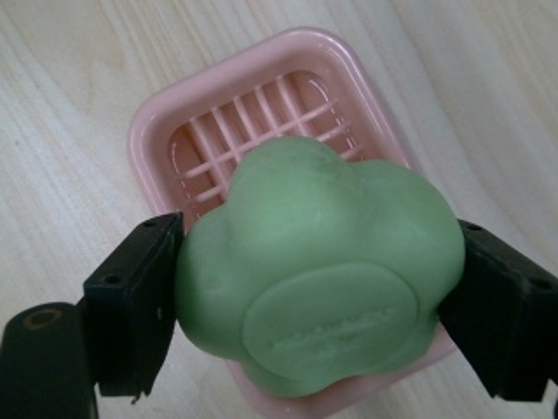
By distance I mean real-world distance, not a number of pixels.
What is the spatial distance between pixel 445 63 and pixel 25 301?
20.1 cm

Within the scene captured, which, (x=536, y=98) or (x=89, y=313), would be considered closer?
(x=89, y=313)

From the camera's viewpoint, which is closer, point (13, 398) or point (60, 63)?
point (13, 398)

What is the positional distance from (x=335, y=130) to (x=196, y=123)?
0.162ft

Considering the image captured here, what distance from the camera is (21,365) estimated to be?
52 mm

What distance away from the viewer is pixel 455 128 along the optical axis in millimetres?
158

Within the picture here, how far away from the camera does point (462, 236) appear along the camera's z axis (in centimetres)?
8.0

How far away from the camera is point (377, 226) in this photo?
2.73 inches

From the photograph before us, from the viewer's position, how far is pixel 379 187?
74 millimetres

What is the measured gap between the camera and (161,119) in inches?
4.93

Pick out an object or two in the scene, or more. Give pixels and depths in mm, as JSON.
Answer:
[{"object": "pink soap dish", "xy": [187, 131], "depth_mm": 134}, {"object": "green soap", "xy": [318, 269], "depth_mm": 67}]

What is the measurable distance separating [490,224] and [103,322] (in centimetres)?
15.1

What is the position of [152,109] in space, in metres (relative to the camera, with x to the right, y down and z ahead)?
(-0.042, -0.033, 0.124)

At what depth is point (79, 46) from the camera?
6.20 inches

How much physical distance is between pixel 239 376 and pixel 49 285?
0.300ft

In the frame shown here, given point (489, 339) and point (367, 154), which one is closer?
point (489, 339)

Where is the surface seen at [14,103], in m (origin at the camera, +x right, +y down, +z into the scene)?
(-0.112, -0.045, 0.157)

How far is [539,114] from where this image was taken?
0.159m
